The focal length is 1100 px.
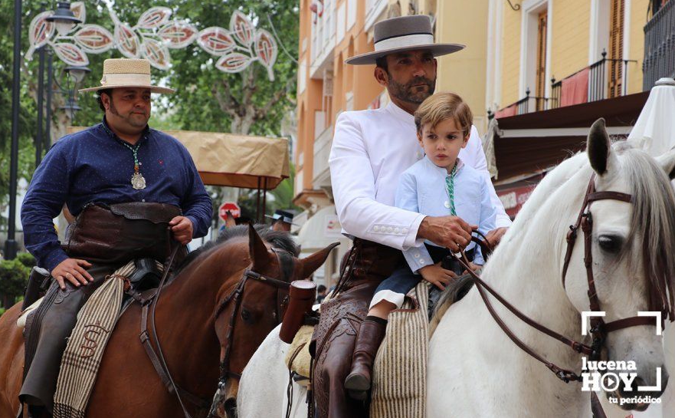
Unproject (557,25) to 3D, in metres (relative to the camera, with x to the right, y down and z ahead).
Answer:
(3.91, -3.26, 19.59)

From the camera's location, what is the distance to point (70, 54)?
19285 millimetres

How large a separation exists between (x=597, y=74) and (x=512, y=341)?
43.2 ft

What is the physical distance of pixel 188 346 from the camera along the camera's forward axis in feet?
21.3

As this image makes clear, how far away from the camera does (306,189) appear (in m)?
43.4

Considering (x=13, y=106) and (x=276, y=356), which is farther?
(x=13, y=106)

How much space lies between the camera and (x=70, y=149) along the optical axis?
6.85 metres

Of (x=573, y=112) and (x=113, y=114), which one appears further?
(x=573, y=112)

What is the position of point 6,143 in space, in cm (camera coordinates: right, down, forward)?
(-831, -163, 2765)

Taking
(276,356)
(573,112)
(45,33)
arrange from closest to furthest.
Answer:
(276,356) < (573,112) < (45,33)

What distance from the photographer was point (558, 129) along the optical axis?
1322 centimetres

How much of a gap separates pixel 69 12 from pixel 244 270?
13607mm

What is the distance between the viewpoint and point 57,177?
22.4ft

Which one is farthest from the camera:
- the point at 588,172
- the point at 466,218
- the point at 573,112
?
the point at 573,112

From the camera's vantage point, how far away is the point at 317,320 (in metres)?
5.34

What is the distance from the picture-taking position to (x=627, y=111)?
12184mm

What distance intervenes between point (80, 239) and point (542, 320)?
373 cm

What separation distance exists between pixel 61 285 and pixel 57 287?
0.11 m

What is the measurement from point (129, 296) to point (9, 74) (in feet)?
75.9

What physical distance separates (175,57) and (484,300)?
3856 cm

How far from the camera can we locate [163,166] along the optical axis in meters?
7.06

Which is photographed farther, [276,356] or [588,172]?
[276,356]

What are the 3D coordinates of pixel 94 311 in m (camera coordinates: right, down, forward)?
(-1.43, 0.60, 6.47)
